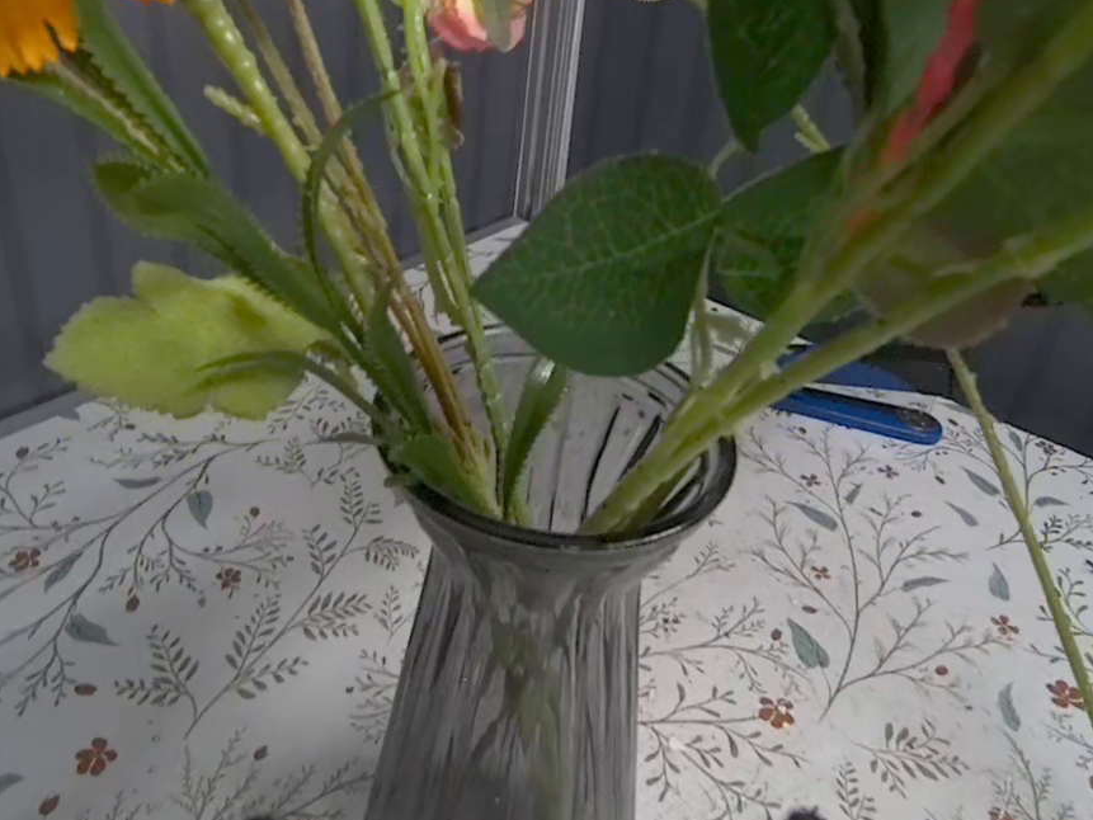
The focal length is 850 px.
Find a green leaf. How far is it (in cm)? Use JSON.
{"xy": [597, 284], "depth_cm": 13.1}
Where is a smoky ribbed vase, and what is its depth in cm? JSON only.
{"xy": [504, 776], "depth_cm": 25.8}
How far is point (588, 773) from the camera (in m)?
0.254
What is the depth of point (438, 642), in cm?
25.4
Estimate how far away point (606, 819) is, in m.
0.268
